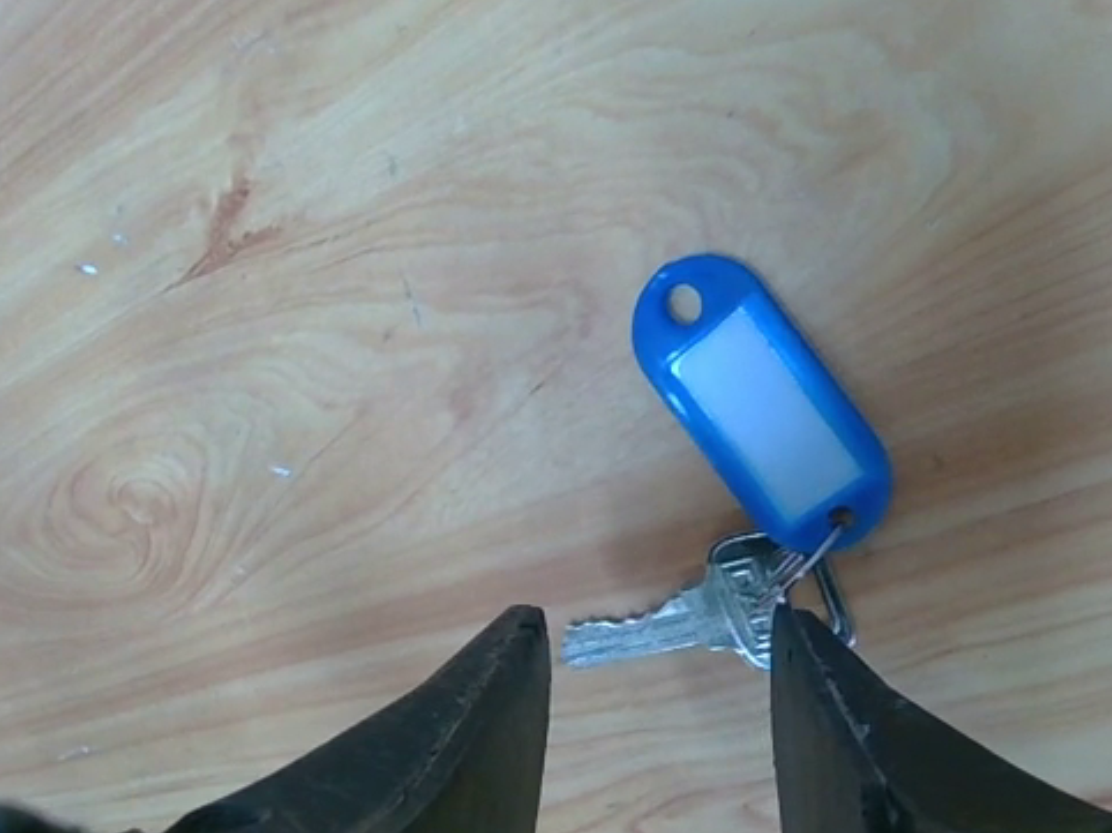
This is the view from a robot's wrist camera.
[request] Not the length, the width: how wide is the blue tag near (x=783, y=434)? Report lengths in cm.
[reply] 2.2
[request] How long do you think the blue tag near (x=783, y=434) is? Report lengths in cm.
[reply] 4.9
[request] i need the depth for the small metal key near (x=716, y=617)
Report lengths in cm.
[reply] 15.9
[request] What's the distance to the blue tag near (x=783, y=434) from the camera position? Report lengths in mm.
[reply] 143
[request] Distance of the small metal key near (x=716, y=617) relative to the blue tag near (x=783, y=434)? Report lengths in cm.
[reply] 3.4
